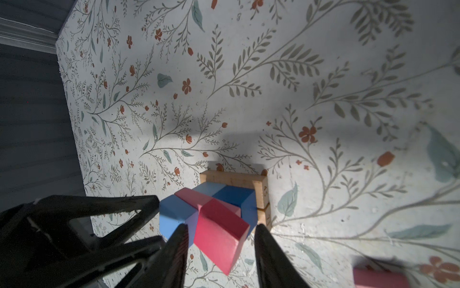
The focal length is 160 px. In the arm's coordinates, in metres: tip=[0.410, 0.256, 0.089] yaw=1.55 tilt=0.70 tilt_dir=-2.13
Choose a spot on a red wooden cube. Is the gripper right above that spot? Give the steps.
Red wooden cube: at (222, 230)
Going straight down, the gripper lands at: (222, 230)
Gap right in the image ~ 0.001 m
Gap up in the image ~ 0.000 m
Image right, in the arm's axes = (cos(yaw), sin(yaw)) = (cos(1.55), sin(1.55)) = (0.021, 1.000)
Image up, in the arm's axes = (-sin(yaw), cos(yaw)) = (-1.000, 0.021)
Move = gap right * image right + gap up * image up = 0.001 * (0.021, 1.000) + 0.000 * (-1.000, 0.021) = (0.000, 0.001) m
Target = tip + move = (0.410, 0.256) + (0.000, 0.001) = (0.410, 0.257) m
Distance to move = sqrt(0.000**2 + 0.001**2) = 0.001 m
Lined up (within 0.02 m)? 0.001 < 0.02, so yes
